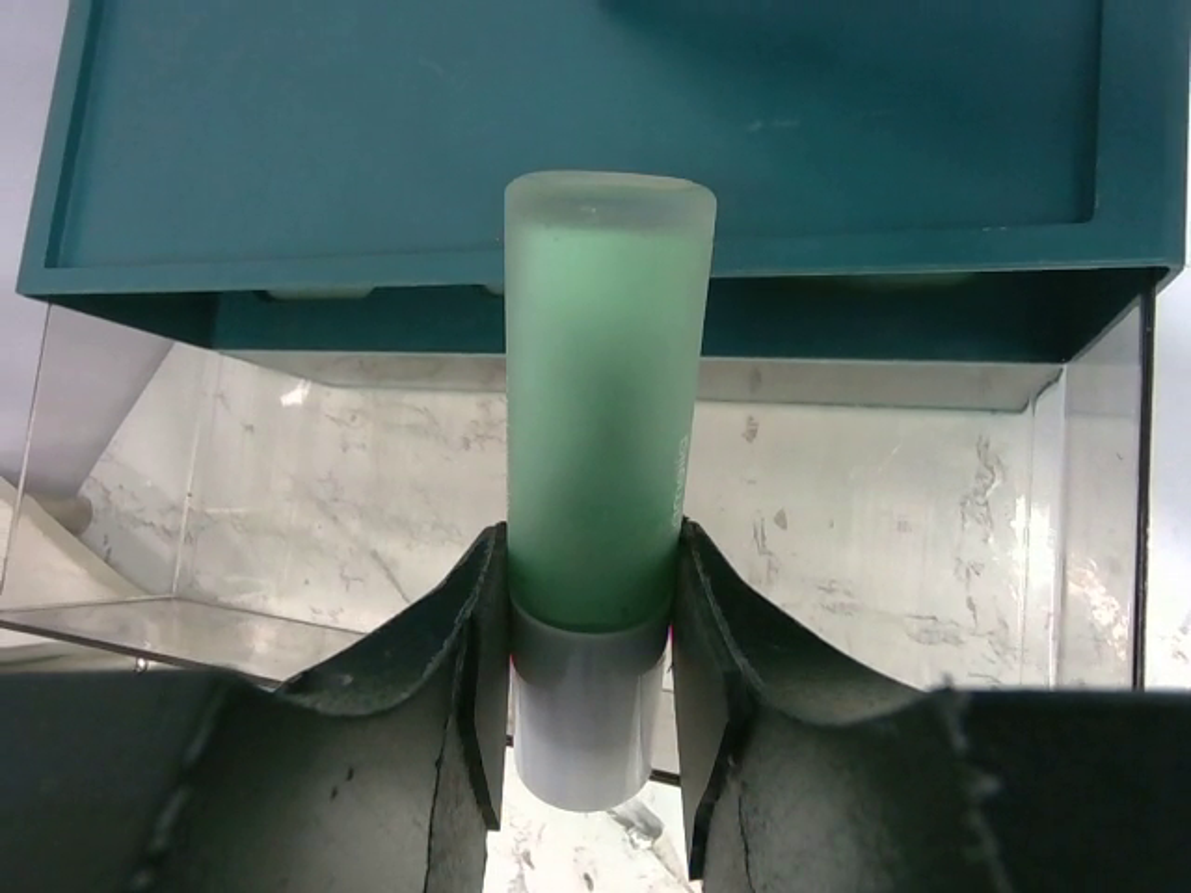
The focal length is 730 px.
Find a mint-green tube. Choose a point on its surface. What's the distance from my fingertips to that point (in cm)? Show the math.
Where the fingertips would meet: at (597, 541), depth ~ 14.9 cm
Mint-green tube: at (605, 250), depth ~ 9.6 cm
Forward = object depth - fingertip depth = 9.6 - 14.9 = -5.3 cm
Right of the fingertips ~ 0.2 cm
Down from the fingertips ~ -4.5 cm
Total distance = sqrt(forward**2 + right**2 + down**2) = sqrt((-5.3)**2 + 0.2**2 + (-4.5)**2) = 7.0 cm
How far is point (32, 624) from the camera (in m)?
0.36
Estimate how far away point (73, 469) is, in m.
0.45
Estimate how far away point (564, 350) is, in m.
0.10
